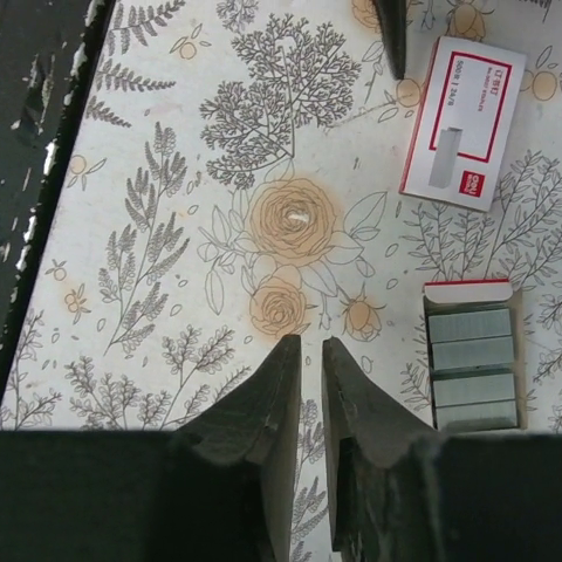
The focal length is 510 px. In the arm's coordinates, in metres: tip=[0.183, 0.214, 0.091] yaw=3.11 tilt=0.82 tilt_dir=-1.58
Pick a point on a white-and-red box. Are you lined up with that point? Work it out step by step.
White-and-red box: pixel (474, 70)
Spot straight below the gripper: (316, 315)
Offset right in the image ≈ 0.068 m
Offset up in the image ≈ 0.106 m
Image right, in the arm's axes = (cos(yaw), sin(yaw)) = (cos(3.11), sin(3.11)) = (-1.000, 0.032)
Image up, in the arm's axes = (-sin(yaw), cos(yaw)) = (-0.032, -1.000)
Move = offset right × image right + offset up × image up = 0.068 × (-1.000, 0.032) + 0.106 × (-0.032, -1.000) = (-0.071, -0.104) m
Target = tip + move = (0.183, 0.214) + (-0.071, -0.104) = (0.112, 0.110) m
Distance to move = √((-0.071)² + (-0.104)²) = 0.126 m
Lined up (within 0.02 m)? 0.126 ≥ 0.02, so no
